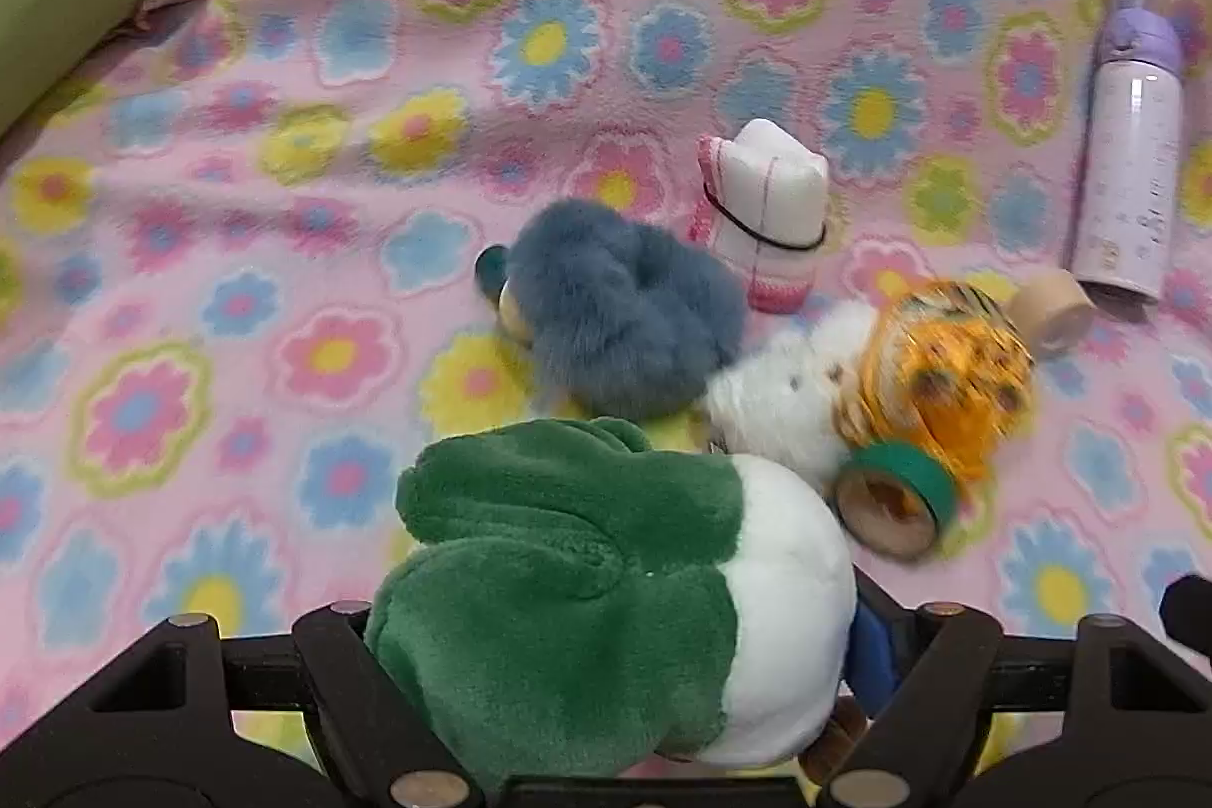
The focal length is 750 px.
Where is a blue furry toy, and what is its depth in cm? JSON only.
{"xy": [626, 316], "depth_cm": 28.1}
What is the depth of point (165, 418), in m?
0.27
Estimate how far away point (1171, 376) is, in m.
0.36
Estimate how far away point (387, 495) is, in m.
0.27
